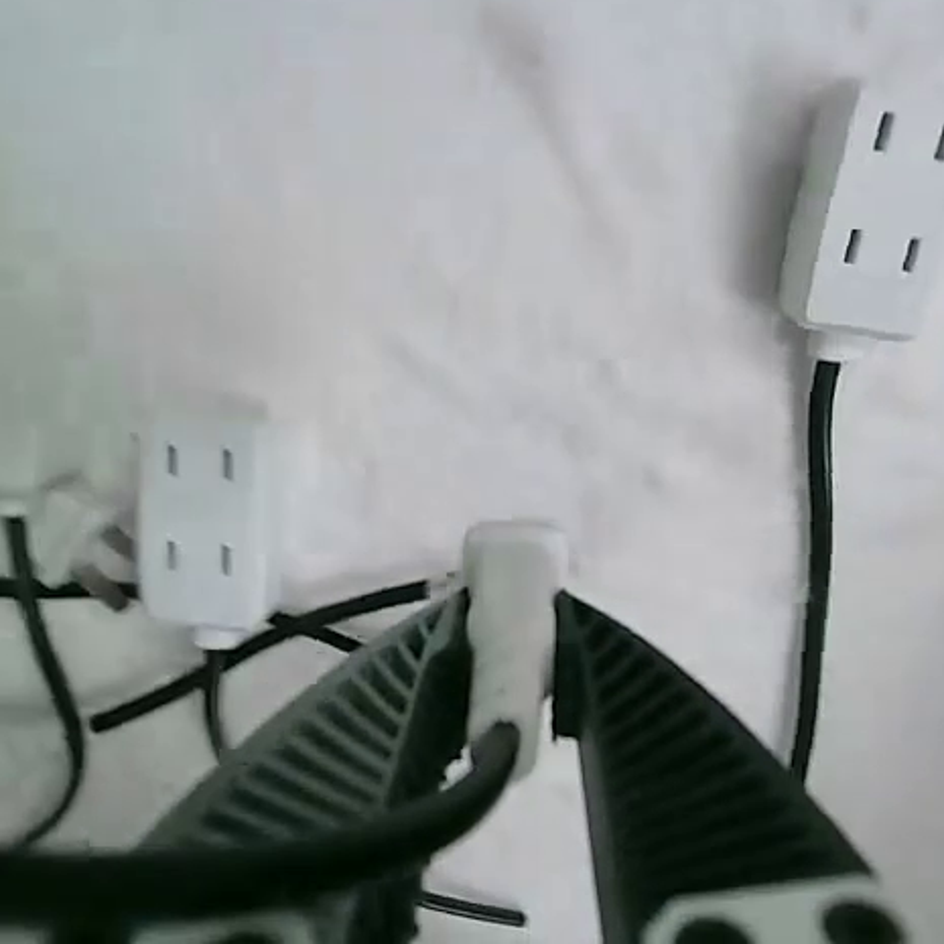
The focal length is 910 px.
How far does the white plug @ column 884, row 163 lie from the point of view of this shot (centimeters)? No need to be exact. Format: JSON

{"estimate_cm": 19}

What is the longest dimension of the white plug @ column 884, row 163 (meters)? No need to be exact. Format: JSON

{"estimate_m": 0.06}

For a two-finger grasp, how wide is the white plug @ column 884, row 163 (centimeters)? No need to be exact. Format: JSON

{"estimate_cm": 3}

